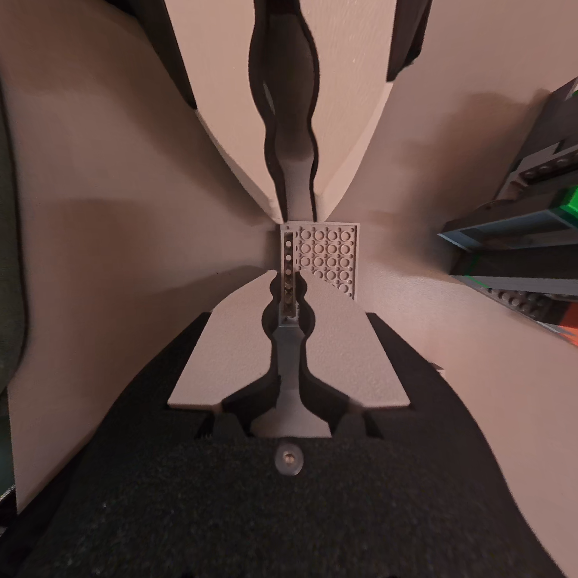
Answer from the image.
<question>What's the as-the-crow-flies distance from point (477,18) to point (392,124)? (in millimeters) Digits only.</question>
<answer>79</answer>
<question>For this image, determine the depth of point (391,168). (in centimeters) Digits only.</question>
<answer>15.0</answer>
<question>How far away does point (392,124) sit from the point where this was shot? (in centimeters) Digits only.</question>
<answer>14.8</answer>
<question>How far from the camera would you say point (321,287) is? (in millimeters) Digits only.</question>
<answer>111</answer>
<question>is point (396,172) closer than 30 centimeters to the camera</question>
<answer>Yes</answer>
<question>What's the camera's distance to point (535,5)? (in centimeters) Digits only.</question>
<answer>14.6</answer>
